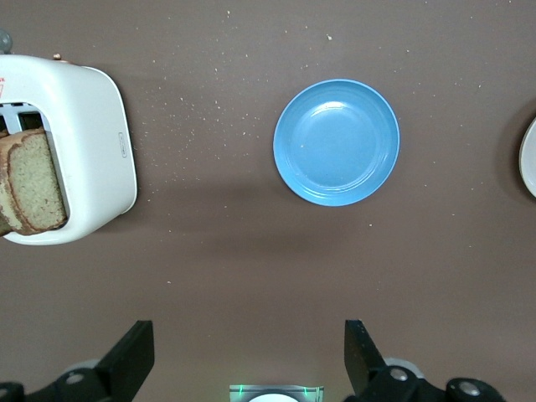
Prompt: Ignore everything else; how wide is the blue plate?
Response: I'd put it at 19.7cm.

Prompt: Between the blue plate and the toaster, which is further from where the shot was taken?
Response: That would be the blue plate.

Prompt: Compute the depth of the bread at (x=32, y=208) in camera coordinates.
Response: About 33.7cm.

